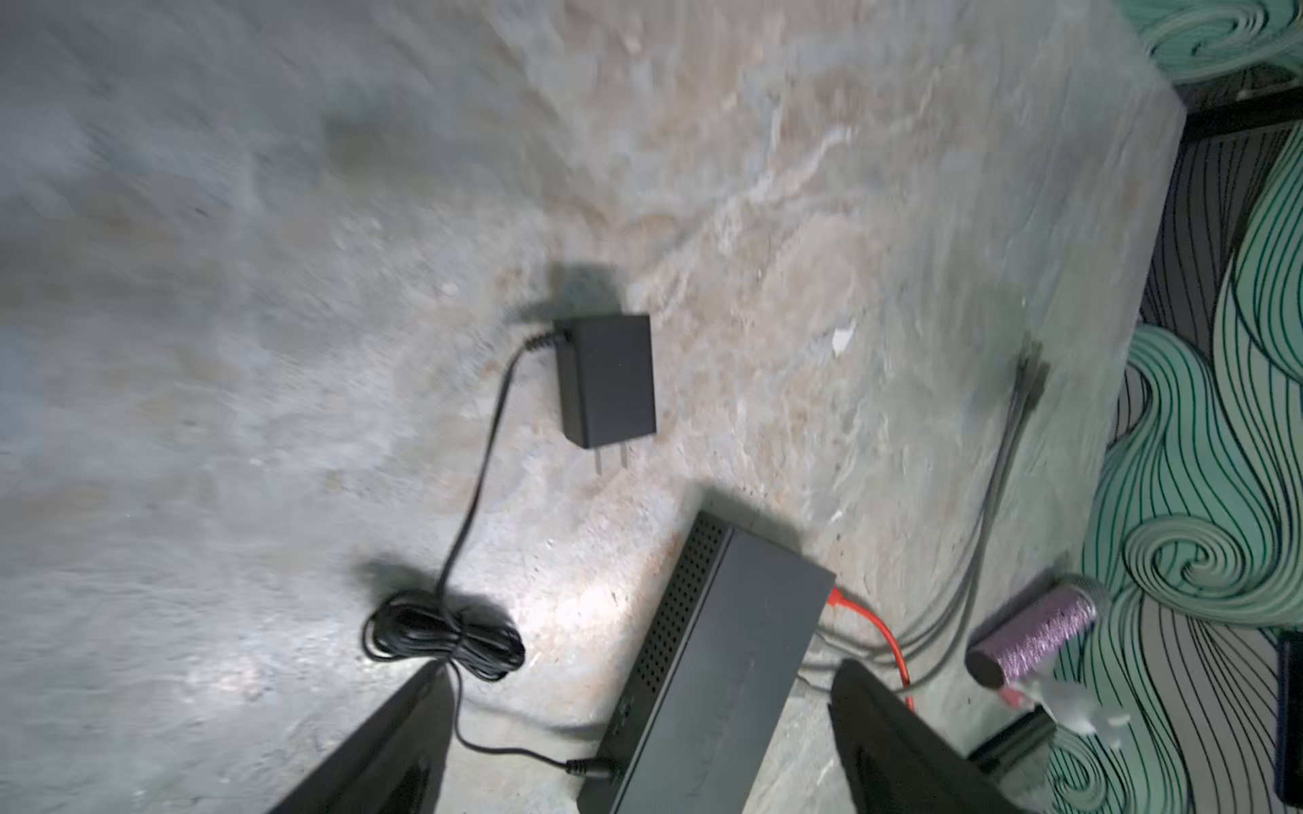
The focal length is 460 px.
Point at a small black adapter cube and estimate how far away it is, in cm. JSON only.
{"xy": [604, 357], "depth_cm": 17.9}
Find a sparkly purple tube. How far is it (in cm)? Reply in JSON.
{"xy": [1061, 614], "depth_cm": 49.0}
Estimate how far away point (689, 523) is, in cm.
24.8
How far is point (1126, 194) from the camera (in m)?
0.482
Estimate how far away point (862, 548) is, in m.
0.338
